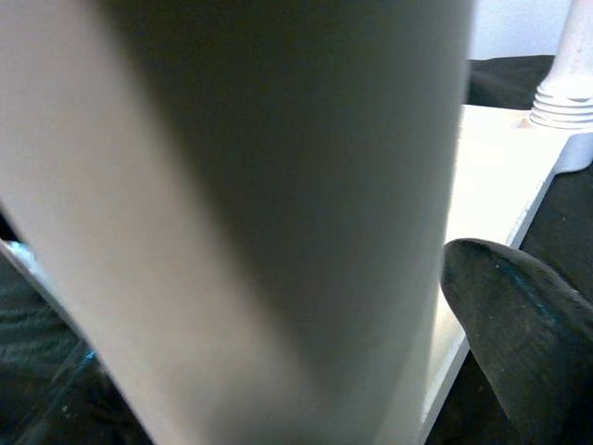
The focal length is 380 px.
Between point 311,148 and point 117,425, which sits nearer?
point 311,148

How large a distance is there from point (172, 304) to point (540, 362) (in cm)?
6.3

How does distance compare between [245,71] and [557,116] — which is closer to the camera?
[245,71]

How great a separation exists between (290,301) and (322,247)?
1.1 centimetres

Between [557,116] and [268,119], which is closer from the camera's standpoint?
[268,119]

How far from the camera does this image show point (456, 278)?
8.9 cm

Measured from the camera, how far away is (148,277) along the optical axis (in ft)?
0.200

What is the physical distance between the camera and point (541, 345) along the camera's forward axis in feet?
0.213

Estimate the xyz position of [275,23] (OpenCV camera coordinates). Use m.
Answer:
(-0.003, -0.026, 0.049)

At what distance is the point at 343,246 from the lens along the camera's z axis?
0.070 metres

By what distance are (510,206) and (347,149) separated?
249mm

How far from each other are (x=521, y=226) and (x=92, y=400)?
26.1 centimetres

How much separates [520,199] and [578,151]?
0.302ft

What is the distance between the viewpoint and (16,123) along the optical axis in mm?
64

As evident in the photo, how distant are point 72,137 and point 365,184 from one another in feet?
0.171

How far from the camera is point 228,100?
2.02 inches

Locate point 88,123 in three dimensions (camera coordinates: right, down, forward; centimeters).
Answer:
(-3.5, -1.6, 6.2)

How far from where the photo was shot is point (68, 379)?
0.075m

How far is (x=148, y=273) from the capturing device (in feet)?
0.200

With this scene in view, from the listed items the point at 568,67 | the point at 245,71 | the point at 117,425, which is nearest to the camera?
the point at 245,71

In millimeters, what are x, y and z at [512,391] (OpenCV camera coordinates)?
(40, 32, 68)

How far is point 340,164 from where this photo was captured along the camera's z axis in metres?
0.061

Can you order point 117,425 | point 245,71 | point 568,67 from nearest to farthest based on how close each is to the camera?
point 245,71 → point 117,425 → point 568,67
